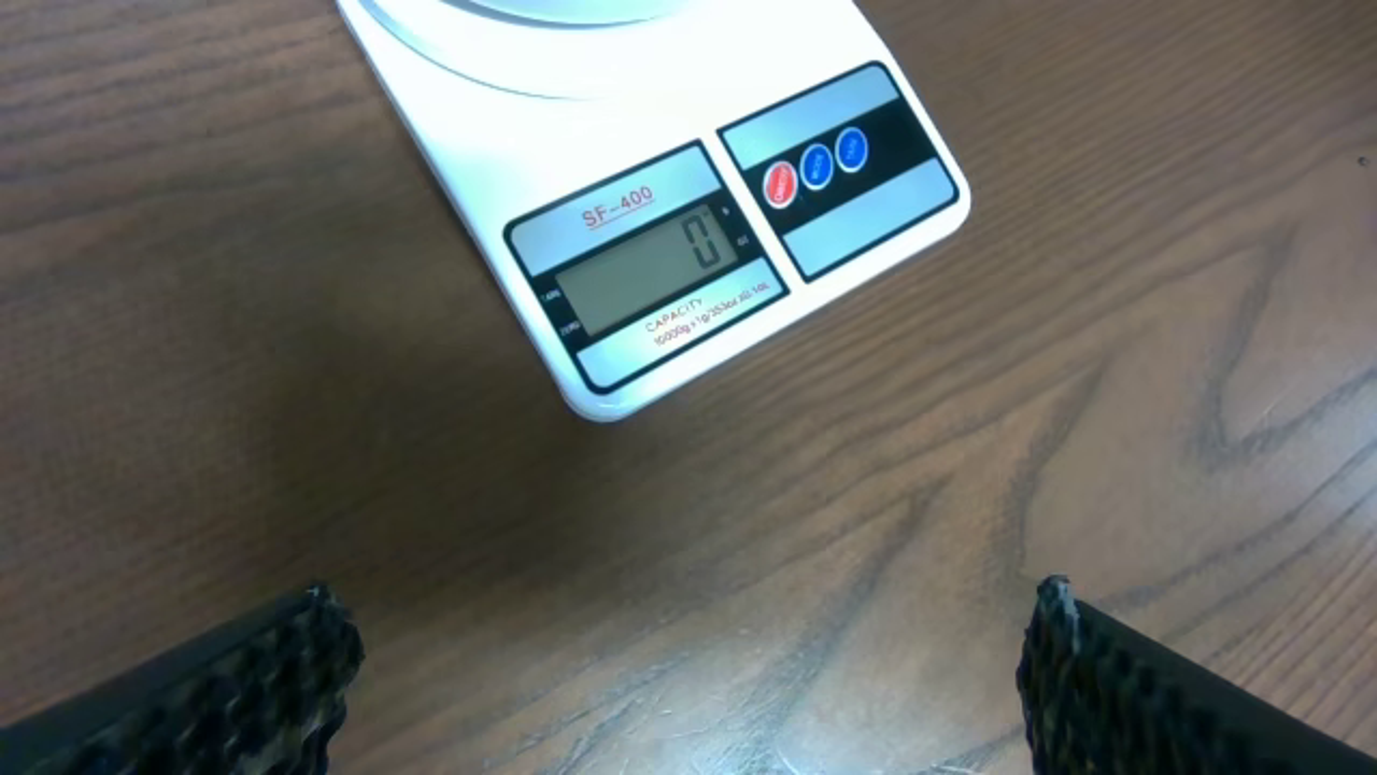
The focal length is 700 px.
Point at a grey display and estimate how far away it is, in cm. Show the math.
Pixel: (648, 268)
Endpoints: (572, 306), (722, 231)
Apparent size = √((722 − 572)² + (306 − 231)²) = 168 px
Physical size ≈ 5.0 cm
Depth = focal length × physical size / apparent size = 700 × 5.0 / 168 = 20.8 cm
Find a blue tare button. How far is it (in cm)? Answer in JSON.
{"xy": [853, 143], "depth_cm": 22.5}
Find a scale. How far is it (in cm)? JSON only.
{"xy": [685, 151], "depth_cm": 21.1}
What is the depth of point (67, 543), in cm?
17.5
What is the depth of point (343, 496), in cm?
18.8
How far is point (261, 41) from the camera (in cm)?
22.1
